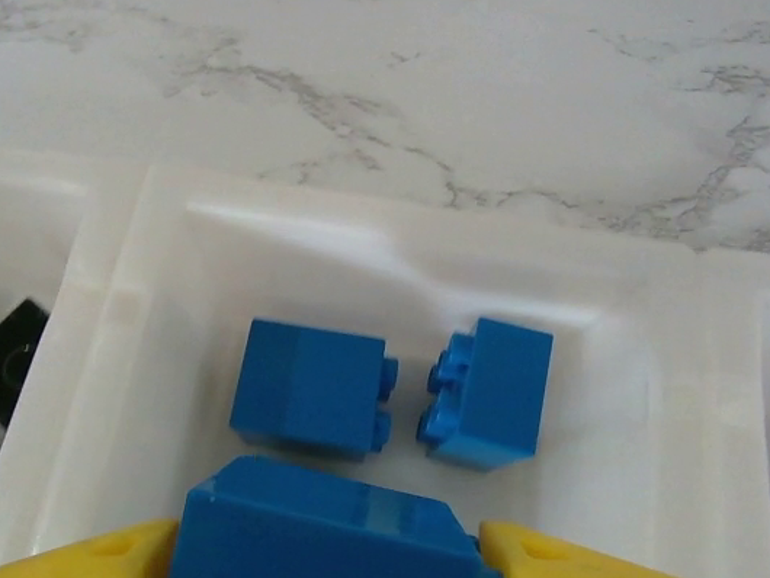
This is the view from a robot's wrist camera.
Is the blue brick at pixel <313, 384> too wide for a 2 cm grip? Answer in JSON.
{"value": true}
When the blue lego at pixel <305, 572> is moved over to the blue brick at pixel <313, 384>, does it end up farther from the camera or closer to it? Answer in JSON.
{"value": "farther"}
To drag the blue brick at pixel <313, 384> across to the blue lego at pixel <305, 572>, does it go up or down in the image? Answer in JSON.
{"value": "down"}
